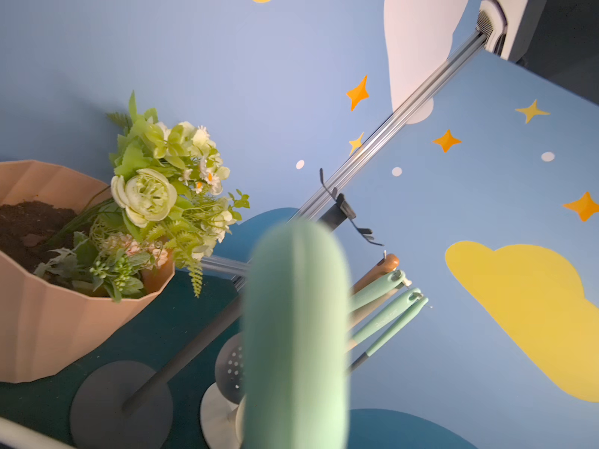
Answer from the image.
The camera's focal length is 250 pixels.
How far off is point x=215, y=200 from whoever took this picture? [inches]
13 inches
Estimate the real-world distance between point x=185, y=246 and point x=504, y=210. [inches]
26 inches
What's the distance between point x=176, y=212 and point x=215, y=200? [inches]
2 inches
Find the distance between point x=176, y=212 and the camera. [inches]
11 inches
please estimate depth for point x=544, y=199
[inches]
22 inches
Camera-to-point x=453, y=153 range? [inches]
26 inches
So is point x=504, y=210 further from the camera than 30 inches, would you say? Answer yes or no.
no
